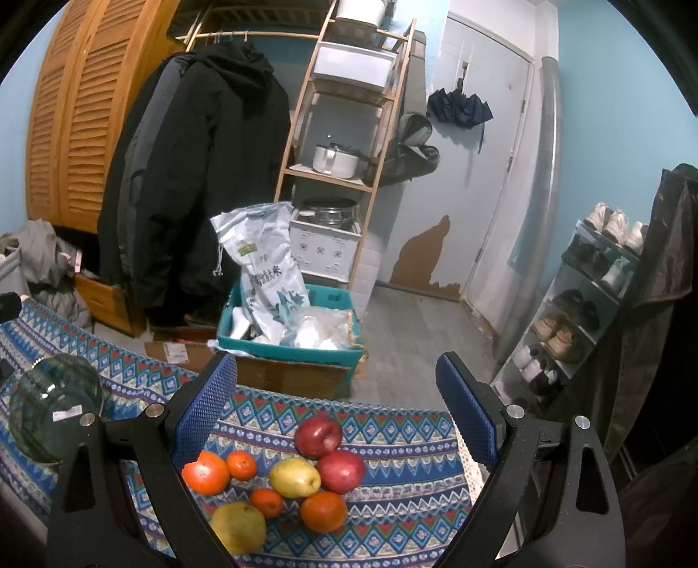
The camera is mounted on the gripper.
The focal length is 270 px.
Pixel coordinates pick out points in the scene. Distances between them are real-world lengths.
Distance, point [475, 340] to point [281, 114]? Tell me briefly. -> Roughly 155.7cm in a straight line.
How far away does point [172, 224] sit from the point where this was shot? Answer in a sentence. -> I'd say 56.0cm.
How far apart, point to point, are point [450, 372] and point [310, 441]? Tell me briefly. -> ~32.1cm
If you measured from the camera, would point [281, 114] or point [445, 348] be closer? Answer in a sentence. -> Point [281, 114] is closest.
distance camera point [310, 441]
Answer in a sentence. -> It's roughly 33.8cm from the lens.
